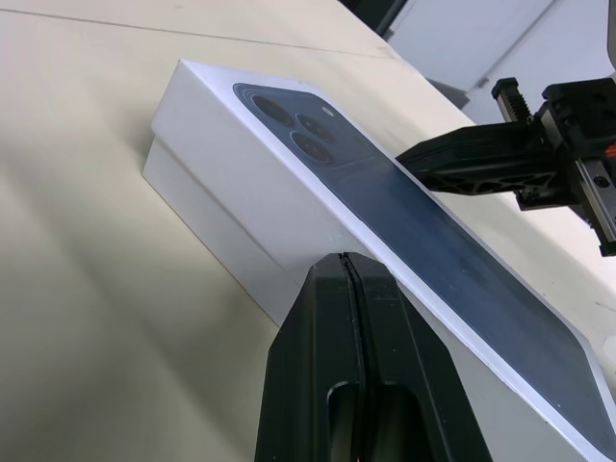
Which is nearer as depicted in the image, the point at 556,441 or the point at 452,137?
the point at 556,441

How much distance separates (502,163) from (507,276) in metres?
0.054

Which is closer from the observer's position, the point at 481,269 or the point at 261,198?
the point at 261,198

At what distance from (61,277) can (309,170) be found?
0.073m

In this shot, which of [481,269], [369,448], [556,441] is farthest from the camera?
[481,269]

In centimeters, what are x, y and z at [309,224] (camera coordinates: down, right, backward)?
(-0.2, 0.0, -10.2)

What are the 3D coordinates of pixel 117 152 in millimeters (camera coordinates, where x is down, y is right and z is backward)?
(-30, -72, -140)

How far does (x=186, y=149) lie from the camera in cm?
11.6

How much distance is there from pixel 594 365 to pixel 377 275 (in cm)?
13.4

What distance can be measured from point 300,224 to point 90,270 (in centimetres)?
6.0

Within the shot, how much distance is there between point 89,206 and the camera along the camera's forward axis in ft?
0.389

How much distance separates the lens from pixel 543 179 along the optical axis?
0.579 feet

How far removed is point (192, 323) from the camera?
0.359ft

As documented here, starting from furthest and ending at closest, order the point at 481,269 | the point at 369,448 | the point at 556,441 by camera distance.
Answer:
the point at 481,269 > the point at 556,441 > the point at 369,448

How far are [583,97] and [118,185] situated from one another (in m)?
0.192

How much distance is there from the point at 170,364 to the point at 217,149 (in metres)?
0.061

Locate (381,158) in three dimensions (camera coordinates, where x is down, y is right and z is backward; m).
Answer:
(-0.032, 0.032, -0.163)

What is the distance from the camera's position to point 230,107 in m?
0.104

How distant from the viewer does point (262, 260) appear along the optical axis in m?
0.115

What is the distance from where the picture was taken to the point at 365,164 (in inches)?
5.65

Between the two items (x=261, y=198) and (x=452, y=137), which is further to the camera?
(x=452, y=137)

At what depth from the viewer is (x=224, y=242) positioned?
0.402 ft

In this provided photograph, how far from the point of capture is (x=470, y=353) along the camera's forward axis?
96mm
